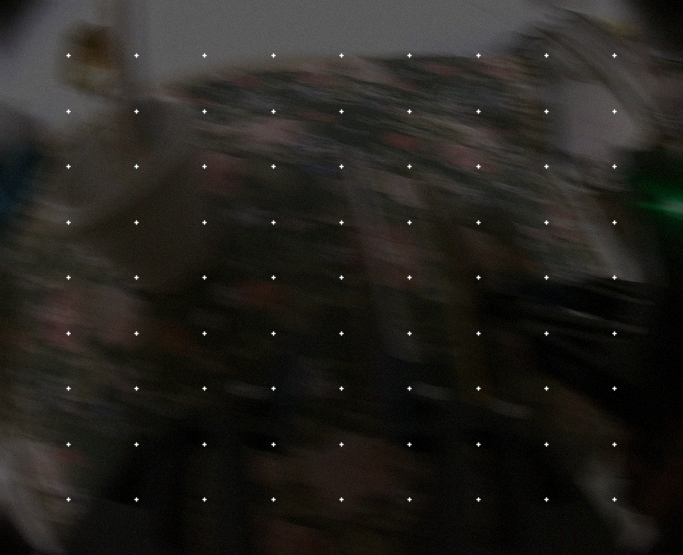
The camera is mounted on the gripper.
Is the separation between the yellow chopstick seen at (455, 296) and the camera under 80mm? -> no
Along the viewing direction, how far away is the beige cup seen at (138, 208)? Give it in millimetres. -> 85mm
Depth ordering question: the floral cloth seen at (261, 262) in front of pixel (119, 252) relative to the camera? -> no
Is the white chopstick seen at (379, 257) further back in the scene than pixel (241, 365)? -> yes
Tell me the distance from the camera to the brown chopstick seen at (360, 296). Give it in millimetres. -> 168mm
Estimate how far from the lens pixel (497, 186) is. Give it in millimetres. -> 235mm
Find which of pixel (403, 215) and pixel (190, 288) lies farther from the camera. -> pixel (403, 215)
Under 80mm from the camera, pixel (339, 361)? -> no
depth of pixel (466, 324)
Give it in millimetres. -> 173mm
